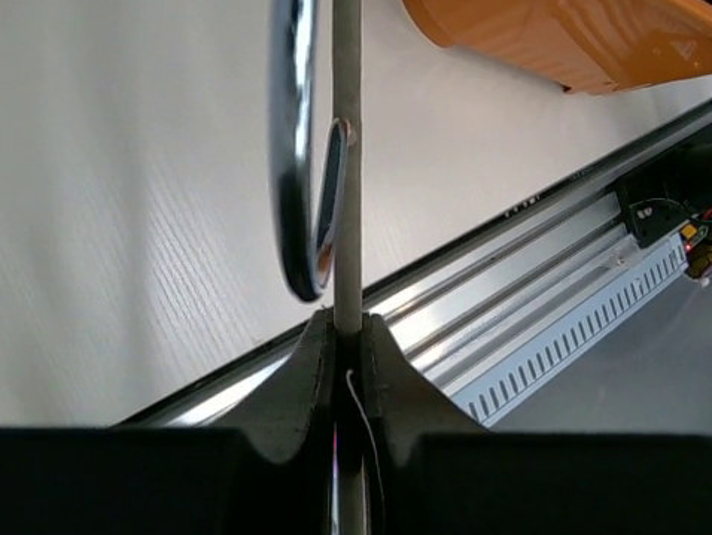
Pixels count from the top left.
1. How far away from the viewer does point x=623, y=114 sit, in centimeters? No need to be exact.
The estimated depth of point x=623, y=114 from the camera is 53 centimeters.
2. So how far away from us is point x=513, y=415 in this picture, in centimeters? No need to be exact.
Point x=513, y=415 sits 45 centimeters from the camera.
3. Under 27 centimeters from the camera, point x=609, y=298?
no
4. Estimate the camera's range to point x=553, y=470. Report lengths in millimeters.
Along the camera's viewing axis, point x=553, y=470 is 33 millimeters out.
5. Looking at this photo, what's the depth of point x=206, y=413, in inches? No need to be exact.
In camera coordinates, point x=206, y=413 has a depth of 13 inches.
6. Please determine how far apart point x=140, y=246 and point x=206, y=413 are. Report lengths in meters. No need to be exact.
The vector from point x=140, y=246 to point x=206, y=413 has a length of 0.10 meters.
